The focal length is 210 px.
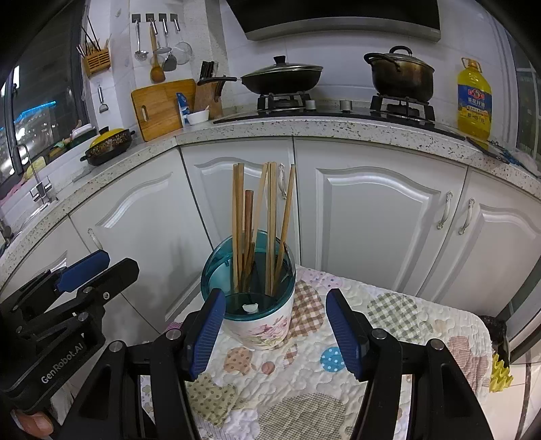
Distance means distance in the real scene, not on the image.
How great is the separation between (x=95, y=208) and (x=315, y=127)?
2.093 feet

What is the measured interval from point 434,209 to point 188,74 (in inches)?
51.03

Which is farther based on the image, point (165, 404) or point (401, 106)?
point (401, 106)

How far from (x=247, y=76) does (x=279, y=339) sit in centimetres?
81.1

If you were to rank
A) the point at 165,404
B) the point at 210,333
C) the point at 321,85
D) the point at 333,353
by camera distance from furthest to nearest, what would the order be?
1. the point at 321,85
2. the point at 333,353
3. the point at 210,333
4. the point at 165,404

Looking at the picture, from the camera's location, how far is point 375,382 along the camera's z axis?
5.2 centimetres

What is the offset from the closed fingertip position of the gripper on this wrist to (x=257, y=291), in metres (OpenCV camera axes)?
(-0.023, 0.037, 0.163)

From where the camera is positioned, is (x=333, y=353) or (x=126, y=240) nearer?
(x=333, y=353)

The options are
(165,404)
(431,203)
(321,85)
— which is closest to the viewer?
(165,404)

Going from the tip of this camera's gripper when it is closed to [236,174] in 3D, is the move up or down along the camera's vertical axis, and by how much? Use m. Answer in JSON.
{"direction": "up", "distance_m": 0.120}

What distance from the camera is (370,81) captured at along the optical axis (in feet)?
2.177

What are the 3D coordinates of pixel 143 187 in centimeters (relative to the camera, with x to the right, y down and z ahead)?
(-43.4, -17.6, 58.6)

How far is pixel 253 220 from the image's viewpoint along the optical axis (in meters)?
0.282

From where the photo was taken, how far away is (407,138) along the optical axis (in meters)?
0.326

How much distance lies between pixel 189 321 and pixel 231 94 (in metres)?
1.268

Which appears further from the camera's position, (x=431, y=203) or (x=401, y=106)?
(x=401, y=106)

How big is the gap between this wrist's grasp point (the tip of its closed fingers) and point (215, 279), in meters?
0.167

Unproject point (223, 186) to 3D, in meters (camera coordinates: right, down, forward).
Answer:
(-0.173, -0.188, 0.701)

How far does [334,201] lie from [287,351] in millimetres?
399

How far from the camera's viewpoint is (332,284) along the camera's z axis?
372mm

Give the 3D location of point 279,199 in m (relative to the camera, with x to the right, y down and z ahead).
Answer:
(0.019, -0.122, 0.618)

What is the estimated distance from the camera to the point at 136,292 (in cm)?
63.8

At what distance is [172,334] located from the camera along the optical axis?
78mm

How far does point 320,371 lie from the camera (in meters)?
0.250

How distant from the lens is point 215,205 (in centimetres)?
78.4

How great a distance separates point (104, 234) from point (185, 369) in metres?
0.653

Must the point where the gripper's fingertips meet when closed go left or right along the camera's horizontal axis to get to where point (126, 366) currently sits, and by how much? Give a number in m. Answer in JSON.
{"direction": "left", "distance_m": 0.061}
